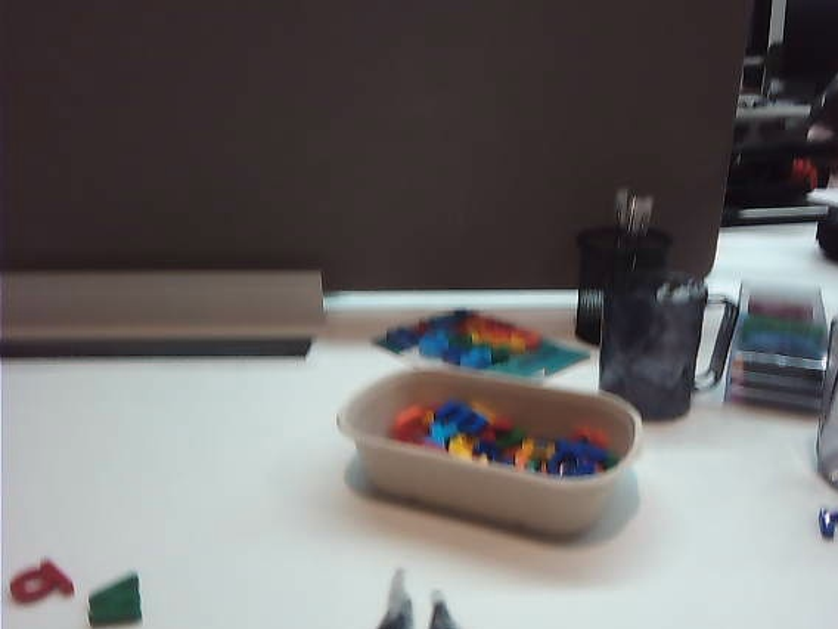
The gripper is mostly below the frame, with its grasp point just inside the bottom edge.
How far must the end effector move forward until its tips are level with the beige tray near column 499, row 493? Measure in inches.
8.6
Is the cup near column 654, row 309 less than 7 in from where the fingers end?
nope
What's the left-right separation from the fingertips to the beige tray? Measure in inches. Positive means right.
0.6
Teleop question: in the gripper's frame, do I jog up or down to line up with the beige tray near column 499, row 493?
down
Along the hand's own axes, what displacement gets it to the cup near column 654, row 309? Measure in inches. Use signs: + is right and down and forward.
(5.0, 5.7, 14.5)
